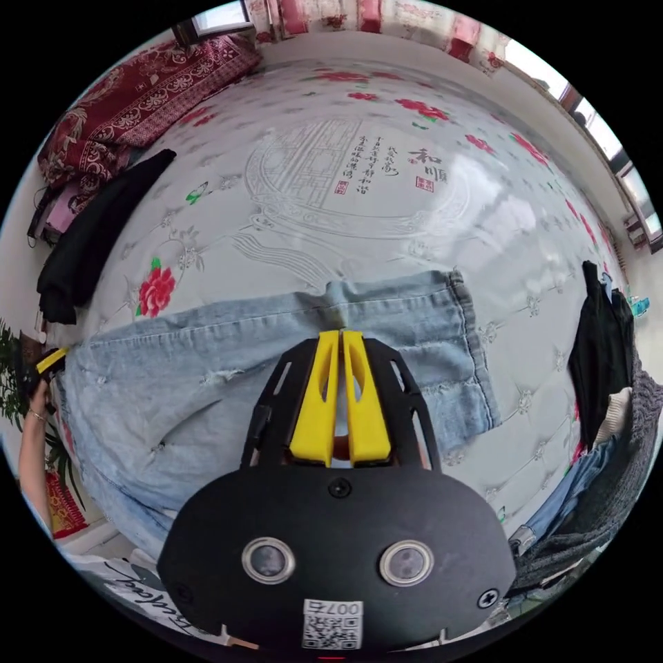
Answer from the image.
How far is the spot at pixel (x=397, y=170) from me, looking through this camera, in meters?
Maybe 0.234 meters.
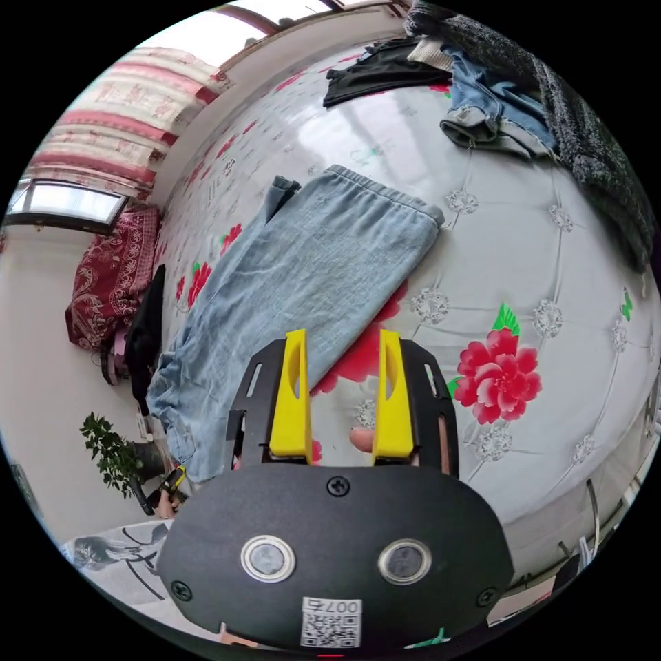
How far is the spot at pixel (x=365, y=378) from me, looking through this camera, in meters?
Maybe 0.199 meters.
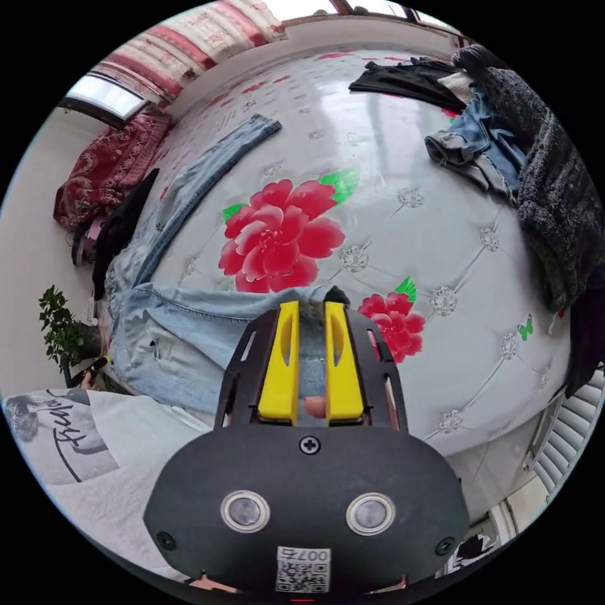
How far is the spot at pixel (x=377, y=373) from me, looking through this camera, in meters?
Maybe 0.071 meters.
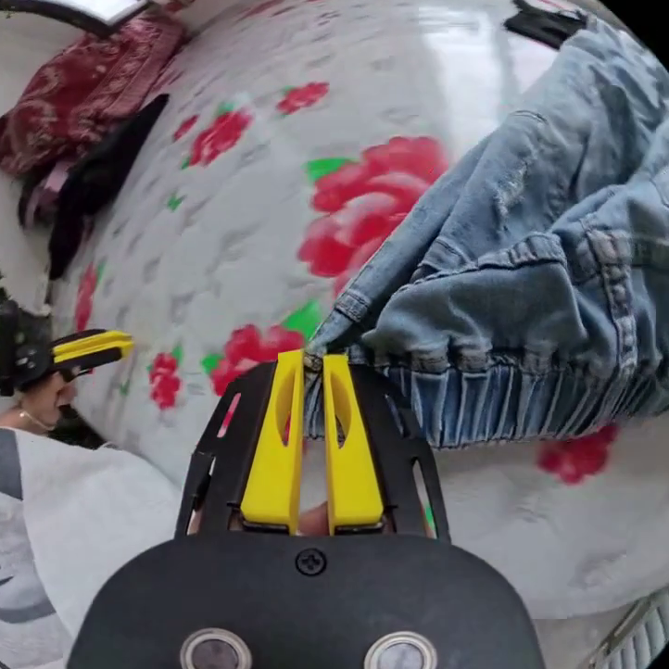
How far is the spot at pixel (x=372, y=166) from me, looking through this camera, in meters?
Maybe 0.249 meters.
